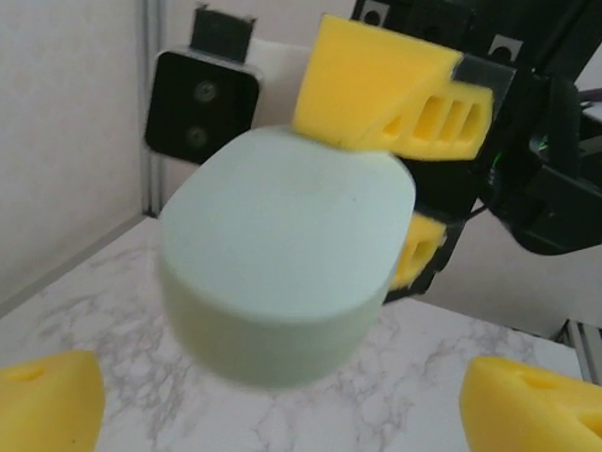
Query: Going by depth from the camera, is point (119, 136) the nearer one relative to point (316, 65)? Reply YES or NO.
Result: NO.
Query: Distance from camera: which is greater, point (290, 245) or point (115, 248)?
Result: point (115, 248)
Query: If you measured from the camera, how much farther would point (338, 395) be than point (508, 164), in millimeters? A rough figure will do.
Result: 305
Query: Let me know the depth of point (346, 451). I need it in millimeters. A rough figure will do.
Result: 482
